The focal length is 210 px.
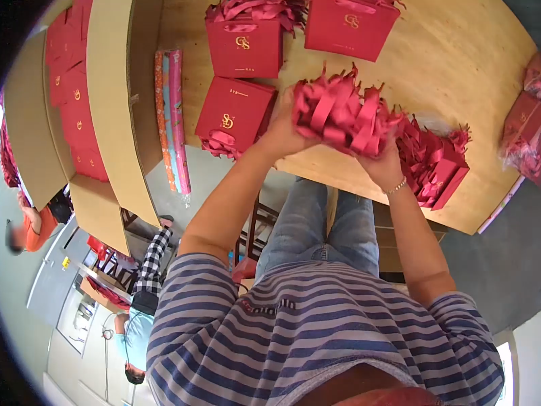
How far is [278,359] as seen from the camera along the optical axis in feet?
0.49

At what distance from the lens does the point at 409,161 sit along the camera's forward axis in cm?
40.1

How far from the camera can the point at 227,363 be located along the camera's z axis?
13.5cm

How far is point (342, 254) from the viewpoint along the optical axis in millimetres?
529

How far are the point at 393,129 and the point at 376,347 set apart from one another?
0.32 m

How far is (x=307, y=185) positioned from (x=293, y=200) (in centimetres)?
7.6

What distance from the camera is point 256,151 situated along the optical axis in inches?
13.34

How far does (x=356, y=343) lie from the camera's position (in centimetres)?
13.6

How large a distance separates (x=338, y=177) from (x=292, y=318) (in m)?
0.45

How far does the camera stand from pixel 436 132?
0.36 m

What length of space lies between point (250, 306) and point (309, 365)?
0.11 m

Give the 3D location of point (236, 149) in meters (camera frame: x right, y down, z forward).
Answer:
(-0.079, -0.118, 0.451)

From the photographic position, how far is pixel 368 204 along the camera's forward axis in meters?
0.66

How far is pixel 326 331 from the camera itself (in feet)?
0.53

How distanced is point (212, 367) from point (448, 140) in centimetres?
64.9

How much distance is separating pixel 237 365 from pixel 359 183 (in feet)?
1.79

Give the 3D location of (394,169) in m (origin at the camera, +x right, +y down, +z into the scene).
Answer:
(0.214, -0.059, 0.312)

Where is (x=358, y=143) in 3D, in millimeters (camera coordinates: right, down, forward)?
(129, -90, 282)
